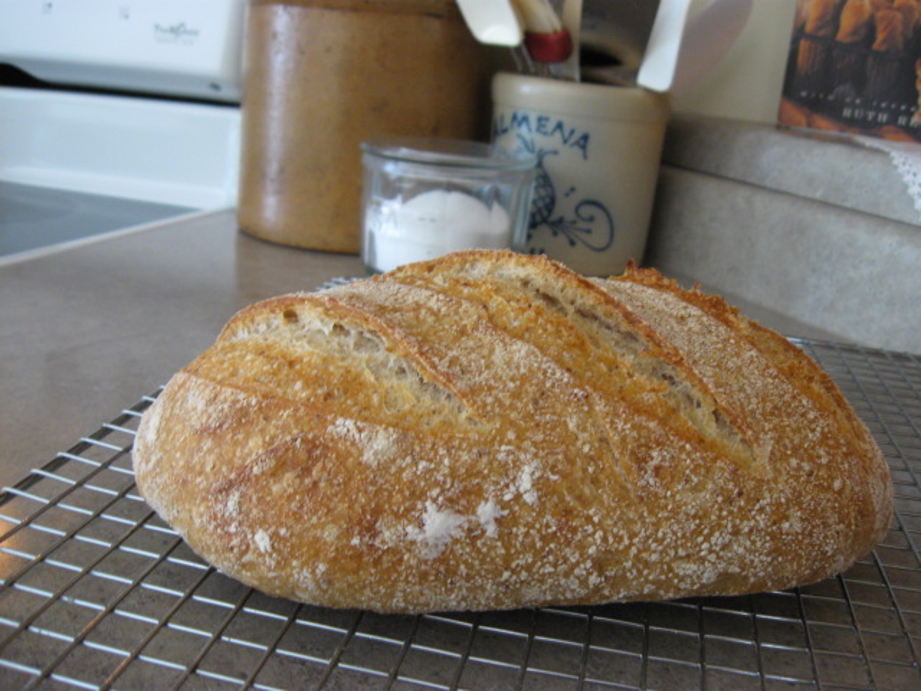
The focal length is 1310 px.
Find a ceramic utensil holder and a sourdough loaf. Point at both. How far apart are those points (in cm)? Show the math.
Ceramic utensil holder: pixel (584, 166), depth ≈ 87.6 cm
Sourdough loaf: pixel (508, 446), depth ≈ 55.2 cm
Difference across the image ≈ 17.5 cm
Depth difference = 87.6 − 55.2 = 32.4 cm
Total distance = √(difference across the image² + depth difference²) = √(17.5² + 32.4²) = 36.8 cm
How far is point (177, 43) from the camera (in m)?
0.945
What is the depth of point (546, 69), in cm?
88.5
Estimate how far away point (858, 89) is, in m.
0.856
